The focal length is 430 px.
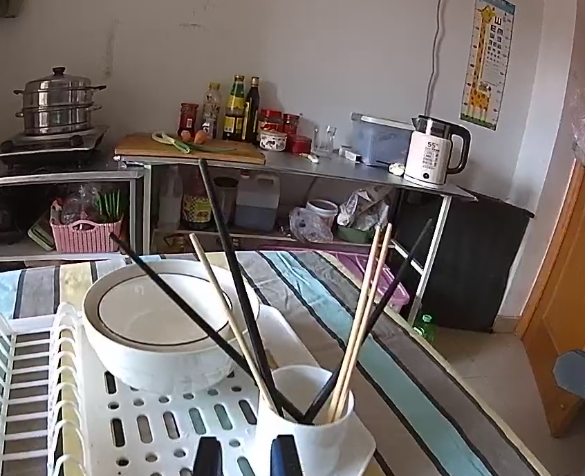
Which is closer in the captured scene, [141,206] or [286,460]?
[286,460]

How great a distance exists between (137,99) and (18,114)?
460mm

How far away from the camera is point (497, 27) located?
5.522 feet

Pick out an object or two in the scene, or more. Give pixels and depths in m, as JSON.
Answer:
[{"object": "white dish rack", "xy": [29, 416], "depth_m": 0.279}, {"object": "white cup", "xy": [311, 433], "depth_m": 0.252}]

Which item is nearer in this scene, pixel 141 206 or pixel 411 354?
pixel 411 354

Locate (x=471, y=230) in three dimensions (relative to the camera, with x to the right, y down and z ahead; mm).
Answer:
(810, -69, 1818)

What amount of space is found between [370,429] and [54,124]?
1.254 metres

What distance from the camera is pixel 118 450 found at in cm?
27.2

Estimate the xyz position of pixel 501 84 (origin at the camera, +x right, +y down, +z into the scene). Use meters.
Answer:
(1.008, -0.794, 1.798)

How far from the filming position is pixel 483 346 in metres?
1.895

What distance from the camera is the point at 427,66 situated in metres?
1.695

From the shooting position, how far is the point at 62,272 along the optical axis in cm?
51.1

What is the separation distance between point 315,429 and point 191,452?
4.15 inches

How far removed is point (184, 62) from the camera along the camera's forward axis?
1.483 metres

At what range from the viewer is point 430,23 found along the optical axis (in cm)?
162.6

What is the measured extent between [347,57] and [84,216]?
115.9cm

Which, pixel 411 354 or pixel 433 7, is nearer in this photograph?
pixel 411 354

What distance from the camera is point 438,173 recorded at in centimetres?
138.0
